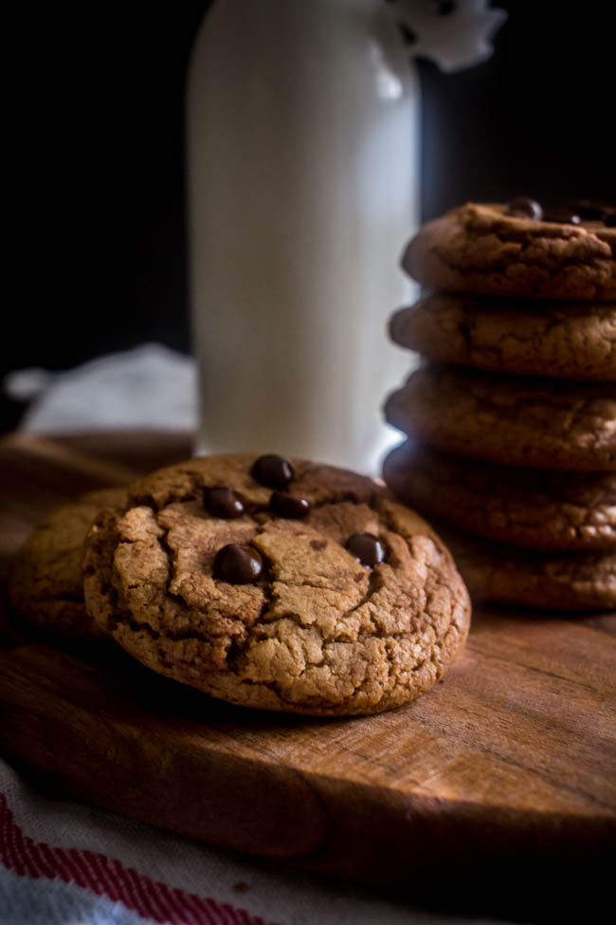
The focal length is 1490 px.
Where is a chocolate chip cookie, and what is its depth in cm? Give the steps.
Pixel: (278, 585)
Edge pixels: (87, 545), (465, 625)
Apparent size = √((465 - 87)² + (625 - 545)²) = 386 px
Real size ≈ 7.9 cm
Depth = focal length · real size / apparent size = 1490 · 7.9 / 386 = 30.5 cm
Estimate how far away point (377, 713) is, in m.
0.298
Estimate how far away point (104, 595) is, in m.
0.300
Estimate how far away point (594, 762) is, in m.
0.284
